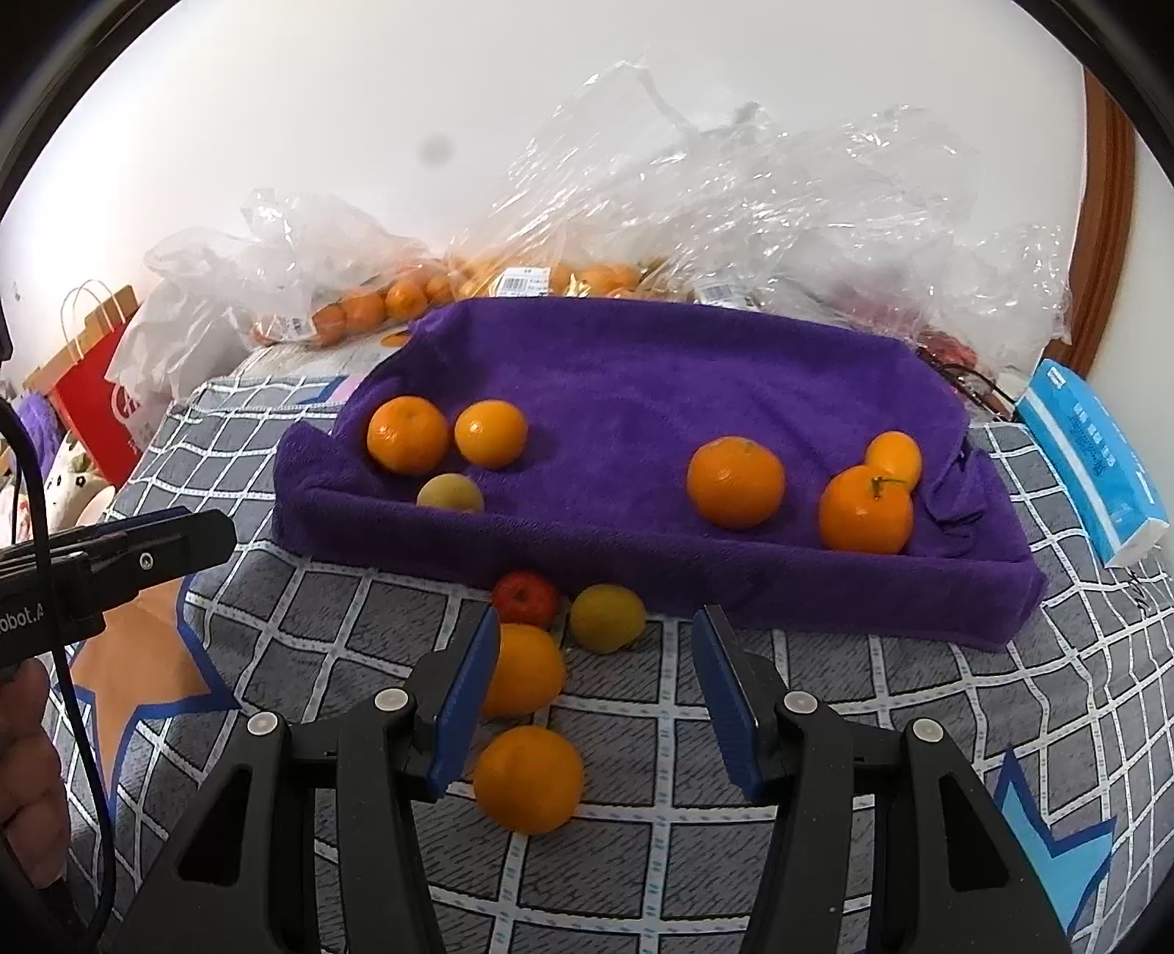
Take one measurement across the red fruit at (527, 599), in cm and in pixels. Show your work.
Physical size ≈ 2.4 cm
Endpoints: (491, 594), (559, 604)
Apparent size = √((559 − 491)² + (604 − 594)²) = 69 px
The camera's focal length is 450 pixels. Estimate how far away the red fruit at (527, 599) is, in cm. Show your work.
Distance from the camera = focal length × physical size ÷ apparent size = 450 × 2.4 ÷ 69 = 15.7 cm
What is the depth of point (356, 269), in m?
0.293
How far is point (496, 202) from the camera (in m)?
0.317
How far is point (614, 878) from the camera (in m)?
0.099
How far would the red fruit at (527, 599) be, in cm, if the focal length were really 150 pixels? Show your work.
Distance from the camera = focal length × physical size ÷ apparent size = 150 × 2.4 ÷ 69 = 5.2 cm
